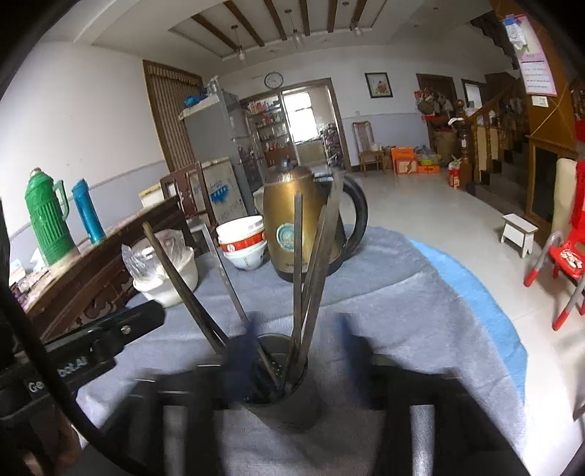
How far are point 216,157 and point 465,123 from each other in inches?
121.87

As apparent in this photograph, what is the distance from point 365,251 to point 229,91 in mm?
4636

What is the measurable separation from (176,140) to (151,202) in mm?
1223

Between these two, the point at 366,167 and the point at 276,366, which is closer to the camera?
the point at 276,366

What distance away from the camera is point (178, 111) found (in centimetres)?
217.3

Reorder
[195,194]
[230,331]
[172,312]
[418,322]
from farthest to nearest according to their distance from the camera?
[195,194] > [172,312] > [230,331] > [418,322]

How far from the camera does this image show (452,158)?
3.163 meters

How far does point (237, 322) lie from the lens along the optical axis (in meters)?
0.375

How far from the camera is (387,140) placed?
3664mm

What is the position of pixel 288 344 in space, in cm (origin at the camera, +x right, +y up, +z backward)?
(-0.8, -8.1, -20.0)

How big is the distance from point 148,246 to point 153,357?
0.233 m

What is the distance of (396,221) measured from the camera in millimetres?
1897

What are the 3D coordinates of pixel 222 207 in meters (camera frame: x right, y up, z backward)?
(-0.700, 0.486, -2.028)

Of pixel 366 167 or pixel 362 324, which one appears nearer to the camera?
pixel 362 324

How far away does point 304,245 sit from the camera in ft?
1.287

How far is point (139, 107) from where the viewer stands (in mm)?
1501

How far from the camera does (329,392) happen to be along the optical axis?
0.228 meters
